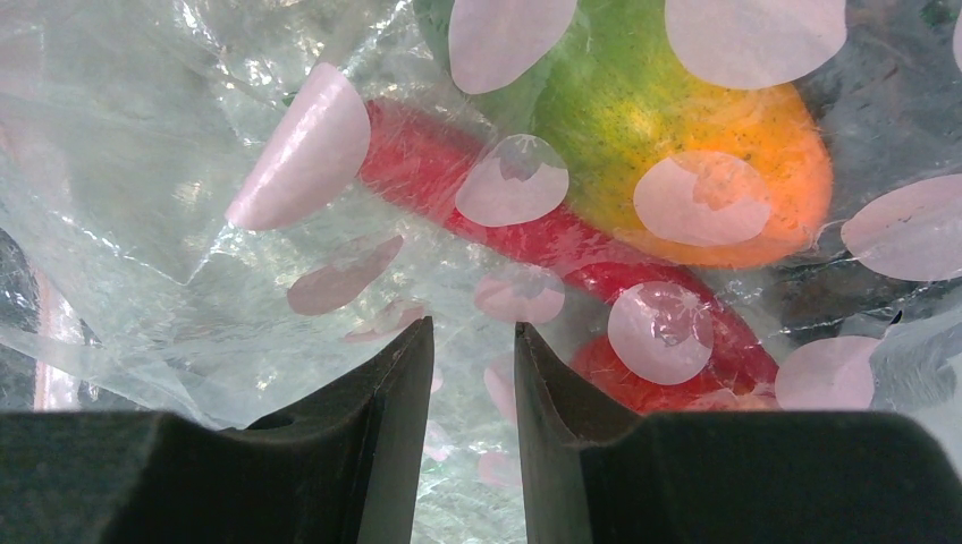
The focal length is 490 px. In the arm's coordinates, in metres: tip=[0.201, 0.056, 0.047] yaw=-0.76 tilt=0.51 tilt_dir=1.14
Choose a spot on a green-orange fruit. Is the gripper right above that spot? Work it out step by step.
Green-orange fruit: at (658, 126)
Going straight down, the gripper lands at: (495, 276)
Error right in the picture ≈ 0.043 m
Error up in the picture ≈ 0.063 m
Picture right, in the arm's axes = (cos(yaw), sin(yaw)) = (cos(-0.76), sin(-0.76)) = (0.725, -0.689)
Picture up, in the arm's axes = (-sin(yaw), cos(yaw)) = (0.689, 0.725)
Move = error right × picture right + error up × picture up = 0.043 × (0.725, -0.689) + 0.063 × (0.689, 0.725) = (0.075, 0.016) m
Goal = tip + move = (0.201, 0.056) + (0.075, 0.016) = (0.276, 0.072) m
Length of the move = √(0.075² + 0.016²) = 0.077 m
Lined up (within 0.02 m)? 0.077 ≥ 0.02, so no
